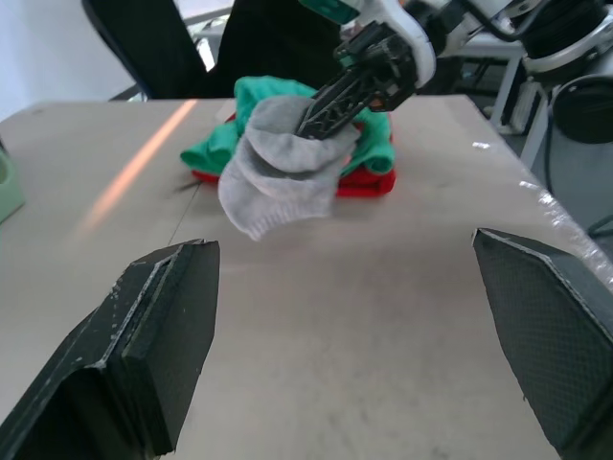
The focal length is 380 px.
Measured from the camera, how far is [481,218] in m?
0.311

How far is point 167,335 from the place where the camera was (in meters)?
0.063

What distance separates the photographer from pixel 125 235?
31.9 centimetres

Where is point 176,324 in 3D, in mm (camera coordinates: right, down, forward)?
(-23, 17, 67)

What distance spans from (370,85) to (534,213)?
176 mm

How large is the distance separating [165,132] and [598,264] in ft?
1.562

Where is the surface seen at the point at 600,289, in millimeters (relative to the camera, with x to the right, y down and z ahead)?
(51, 11, 65)

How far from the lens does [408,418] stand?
18.9 cm

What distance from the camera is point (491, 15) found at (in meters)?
0.276

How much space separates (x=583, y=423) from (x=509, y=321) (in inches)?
0.99

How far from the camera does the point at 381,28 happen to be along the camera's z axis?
256 millimetres

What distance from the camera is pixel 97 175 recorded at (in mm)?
408

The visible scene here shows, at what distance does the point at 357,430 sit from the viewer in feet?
0.611

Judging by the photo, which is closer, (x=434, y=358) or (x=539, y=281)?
(x=539, y=281)

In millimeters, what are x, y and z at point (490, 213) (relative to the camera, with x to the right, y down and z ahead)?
(155, -12, 316)

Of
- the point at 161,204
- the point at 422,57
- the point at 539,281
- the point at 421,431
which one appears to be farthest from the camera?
the point at 161,204

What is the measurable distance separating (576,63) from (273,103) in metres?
0.250

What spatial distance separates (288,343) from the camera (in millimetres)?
227

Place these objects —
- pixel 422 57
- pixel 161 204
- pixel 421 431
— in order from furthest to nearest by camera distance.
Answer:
1. pixel 161 204
2. pixel 422 57
3. pixel 421 431

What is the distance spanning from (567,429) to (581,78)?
347 mm

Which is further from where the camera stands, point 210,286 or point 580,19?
point 580,19

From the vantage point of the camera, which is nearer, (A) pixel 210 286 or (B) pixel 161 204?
(A) pixel 210 286
